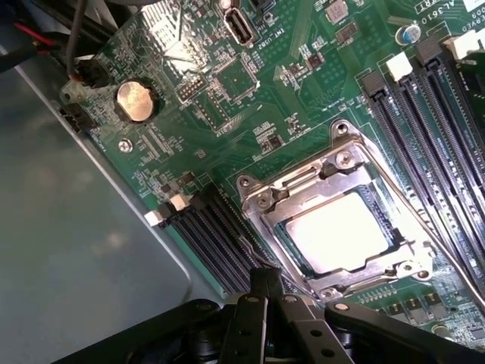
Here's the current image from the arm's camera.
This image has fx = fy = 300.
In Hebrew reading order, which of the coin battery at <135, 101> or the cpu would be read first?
the cpu

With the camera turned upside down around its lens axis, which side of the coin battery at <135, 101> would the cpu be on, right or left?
left

